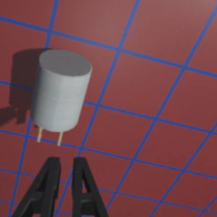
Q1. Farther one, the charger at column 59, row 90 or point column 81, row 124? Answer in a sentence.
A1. Point column 81, row 124 is farther.

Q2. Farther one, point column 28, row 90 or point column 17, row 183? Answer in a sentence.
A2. Point column 17, row 183 is farther.

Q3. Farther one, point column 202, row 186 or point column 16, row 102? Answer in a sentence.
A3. Point column 202, row 186 is farther.

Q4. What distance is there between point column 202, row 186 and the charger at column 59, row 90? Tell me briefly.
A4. roughly 0.163 m

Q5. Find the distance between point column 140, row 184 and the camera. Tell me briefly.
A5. Somewhere near 0.218 m.

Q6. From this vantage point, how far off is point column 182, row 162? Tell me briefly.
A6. 0.204 m, roughly.

